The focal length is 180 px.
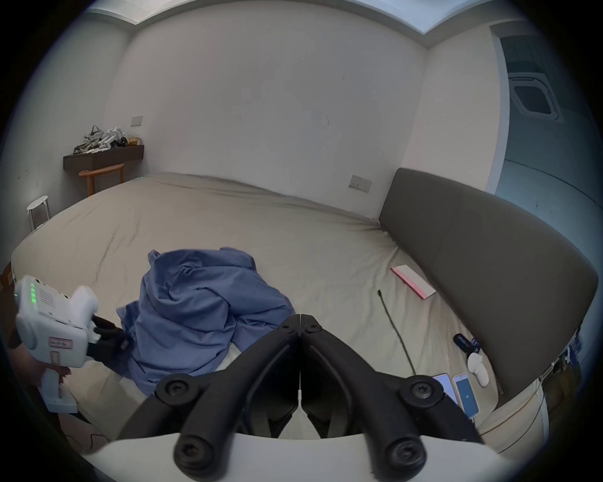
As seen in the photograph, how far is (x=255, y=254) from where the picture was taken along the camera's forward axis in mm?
575

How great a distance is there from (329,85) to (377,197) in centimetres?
96.9

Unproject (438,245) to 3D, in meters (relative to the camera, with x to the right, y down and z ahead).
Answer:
(0.682, 0.021, 0.720)

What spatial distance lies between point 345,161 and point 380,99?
0.612 metres

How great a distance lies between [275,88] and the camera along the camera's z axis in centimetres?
97.6

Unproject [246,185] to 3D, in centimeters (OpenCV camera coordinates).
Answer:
(-41.5, -41.6, 125.6)

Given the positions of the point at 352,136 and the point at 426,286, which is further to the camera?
the point at 352,136

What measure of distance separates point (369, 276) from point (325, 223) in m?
0.456

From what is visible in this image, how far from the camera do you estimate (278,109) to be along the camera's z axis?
41.75 inches

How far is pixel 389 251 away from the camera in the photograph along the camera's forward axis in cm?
91.6

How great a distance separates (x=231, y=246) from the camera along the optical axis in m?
0.573

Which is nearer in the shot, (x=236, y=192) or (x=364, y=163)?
(x=236, y=192)

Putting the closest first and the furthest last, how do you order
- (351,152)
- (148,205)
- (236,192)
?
1. (148,205)
2. (236,192)
3. (351,152)

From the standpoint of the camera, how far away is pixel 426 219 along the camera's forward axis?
841 millimetres

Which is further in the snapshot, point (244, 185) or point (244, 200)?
point (244, 185)

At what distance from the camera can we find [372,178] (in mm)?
1297

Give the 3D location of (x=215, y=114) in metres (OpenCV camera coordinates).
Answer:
(-0.661, -0.983, 1.040)

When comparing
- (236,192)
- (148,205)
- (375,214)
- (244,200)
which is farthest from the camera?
(375,214)

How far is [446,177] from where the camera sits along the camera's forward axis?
753 mm

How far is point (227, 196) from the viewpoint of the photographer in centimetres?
99.1

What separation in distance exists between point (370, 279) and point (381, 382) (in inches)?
24.57

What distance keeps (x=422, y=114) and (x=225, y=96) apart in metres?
1.535

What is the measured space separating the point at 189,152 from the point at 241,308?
4.803 feet
